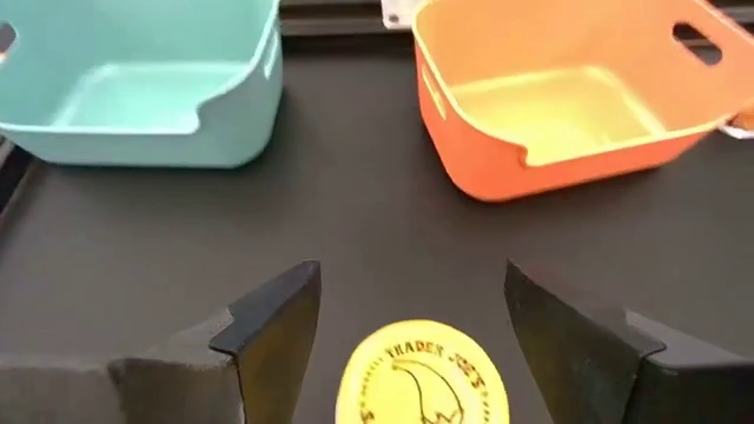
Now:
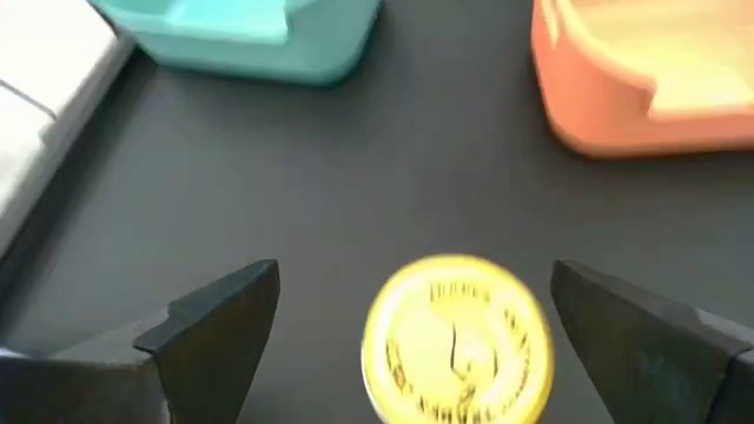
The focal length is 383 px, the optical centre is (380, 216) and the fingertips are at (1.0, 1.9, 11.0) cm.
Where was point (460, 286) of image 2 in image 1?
[414, 344]
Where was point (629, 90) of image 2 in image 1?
[508, 148]
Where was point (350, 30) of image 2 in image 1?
[259, 114]
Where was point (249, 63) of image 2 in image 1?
[153, 155]
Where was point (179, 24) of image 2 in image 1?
[72, 129]
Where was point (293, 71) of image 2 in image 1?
[205, 157]
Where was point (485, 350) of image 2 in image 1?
[448, 396]
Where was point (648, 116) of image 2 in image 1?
[526, 165]
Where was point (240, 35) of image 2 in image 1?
[144, 130]
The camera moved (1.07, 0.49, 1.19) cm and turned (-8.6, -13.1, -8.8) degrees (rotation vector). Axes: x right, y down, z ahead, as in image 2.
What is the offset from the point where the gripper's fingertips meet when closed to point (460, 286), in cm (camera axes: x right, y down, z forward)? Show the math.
Match in image 1: (414, 344)
Lens distortion: small
Corrected for the turn = (414, 344) rotated by (8.6, 13.1, 8.8) degrees = (486, 297)
Disparity in x = 486 - 460 = 26 px
Pixels from centre = 486 - 380 = 106 px
Depth = (focal length · move right - pixels from centre · move ahead) / disparity = (383 · 1.07 - 106 · 1.19) / 26 = (409.81 - 126.14) / 26 = 283.67 / 26 = 10.9 cm
Right of the camera = (x - centre x) · depth / focal length = (460 - 380) · 10.9 / 383 = 2.3 cm
Down from the camera = (y - centre y) · depth / focal length = (286 - 216) · 10.9 / 383 = 2.0 cm
From the fingertips = (right, down, depth) - fingertips = (2.3, 2.0, 10.9) - (1.0, 1.9, 11.0) = (1.3, 0.1, -0.1) cm
Between the fingers? yes
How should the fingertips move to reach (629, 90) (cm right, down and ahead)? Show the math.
Match in image 1: (508, 148)
Lens distortion: small, but the parallax is too slight for a reliable depth
Depth by eye ≈ 16.9 cm
Right of the camera ≈ 11.2 cm
Down from the camera ≈ -5.6 cm
From the fingertips = (right, down, depth) - fingertips = (11.2, -5.6, 16.9) - (1.0, 1.9, 11.0) = (10.2, -7.5, 5.9) cm
Between the fingers? no
